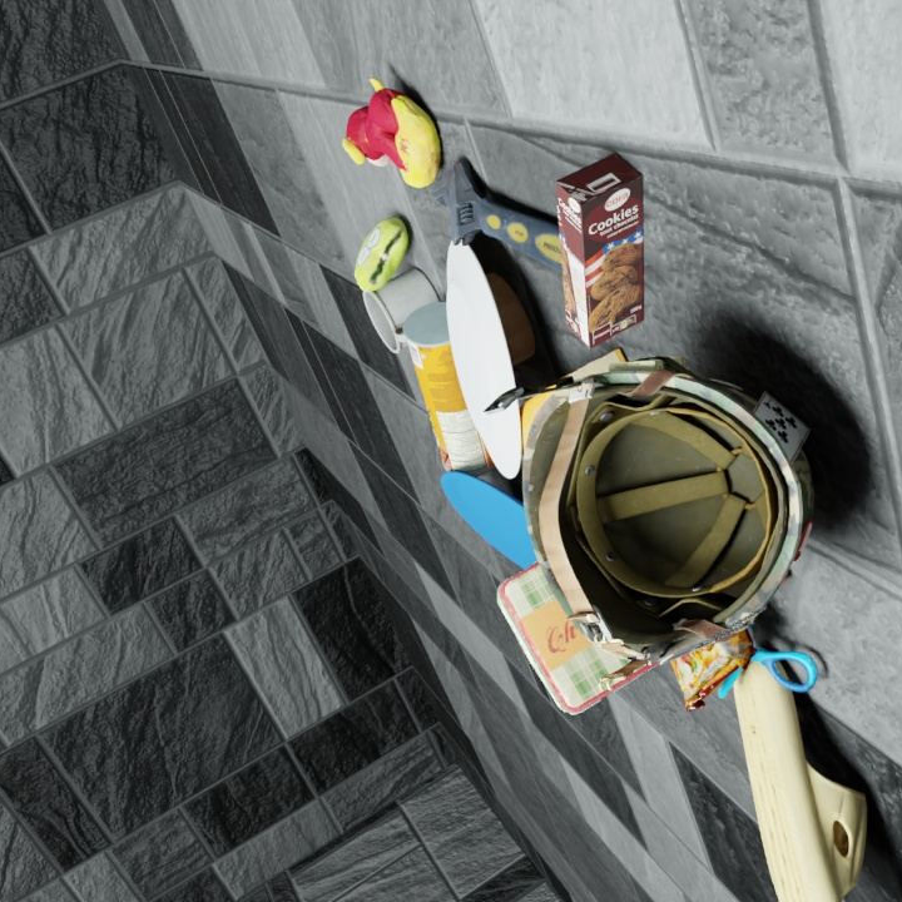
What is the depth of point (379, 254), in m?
1.316
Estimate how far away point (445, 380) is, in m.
1.311
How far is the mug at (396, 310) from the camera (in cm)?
136.3
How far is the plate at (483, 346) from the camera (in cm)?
113.8
